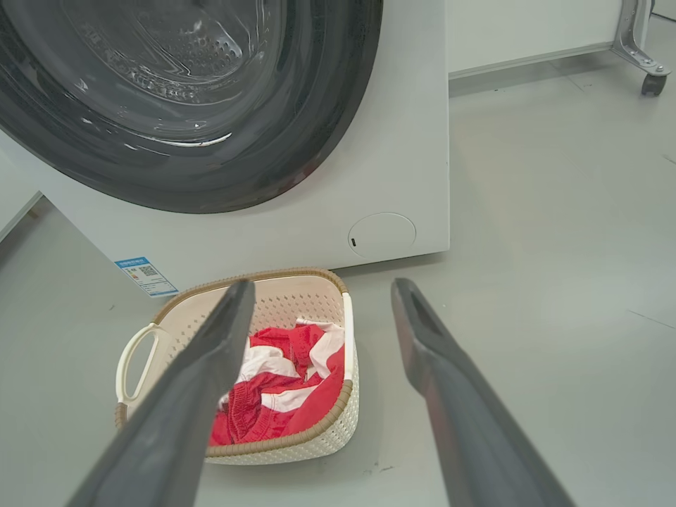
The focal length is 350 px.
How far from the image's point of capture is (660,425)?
345mm

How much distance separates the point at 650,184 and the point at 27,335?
134.7 cm

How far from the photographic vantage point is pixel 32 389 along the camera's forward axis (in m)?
0.662

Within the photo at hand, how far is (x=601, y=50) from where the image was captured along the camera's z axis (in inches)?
37.75

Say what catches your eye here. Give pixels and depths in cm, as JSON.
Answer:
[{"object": "laundry basket", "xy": [279, 442], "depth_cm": 32.5}]

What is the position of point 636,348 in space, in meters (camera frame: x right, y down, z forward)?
(0.367, 0.116, 0.412)

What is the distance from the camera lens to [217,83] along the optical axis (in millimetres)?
443

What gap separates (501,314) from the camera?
0.501 metres

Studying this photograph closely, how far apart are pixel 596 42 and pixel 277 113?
3.274 feet

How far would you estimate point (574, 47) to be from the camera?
0.945 meters

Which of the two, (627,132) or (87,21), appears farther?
(627,132)

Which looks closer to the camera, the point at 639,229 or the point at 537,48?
the point at 639,229

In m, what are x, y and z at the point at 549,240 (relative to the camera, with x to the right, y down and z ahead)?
(0.349, -0.021, 0.575)

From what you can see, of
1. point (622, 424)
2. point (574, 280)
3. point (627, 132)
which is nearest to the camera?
point (622, 424)

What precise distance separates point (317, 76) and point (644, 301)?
0.505 m

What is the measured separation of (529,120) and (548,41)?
0.262 meters

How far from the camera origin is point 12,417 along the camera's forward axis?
24.52 inches

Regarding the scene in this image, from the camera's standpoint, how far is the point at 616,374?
0.396 metres
